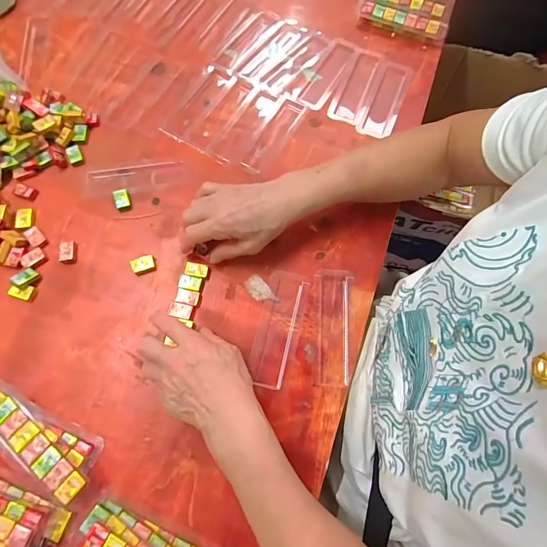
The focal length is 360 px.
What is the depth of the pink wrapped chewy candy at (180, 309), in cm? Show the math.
Edges: (169, 308), (192, 314)
True size ≈ 2.7 cm
Size in pixels = √((192 − 169)² + (314 − 308)²) = 24 px
Distance from the camera = focal length × true size / size in pixels = 360 × 2.7 / 24 = 40.5 cm
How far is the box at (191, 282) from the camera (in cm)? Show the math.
Edges: (178, 280), (202, 285)
True size ≈ 2.9 cm
Size in pixels = √((202 − 178)² + (285 − 280)²) = 25 px
Distance from the camera = focal length × true size / size in pixels = 360 × 2.9 / 25 = 41.8 cm
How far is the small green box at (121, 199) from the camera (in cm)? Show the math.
Edges: (119, 189), (124, 210)
True size ≈ 2.7 cm
Size in pixels = √((124 − 119)² + (210 − 189)²) = 22 px
Distance from the camera = focal length × true size / size in pixels = 360 × 2.7 / 22 = 44.2 cm
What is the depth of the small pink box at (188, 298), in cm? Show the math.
Edges: (176, 294), (198, 300)
True size ≈ 2.7 cm
Size in pixels = √((198 − 176)² + (300 − 294)²) = 23 px
Distance from the camera = focal length × true size / size in pixels = 360 × 2.7 / 23 = 42.3 cm
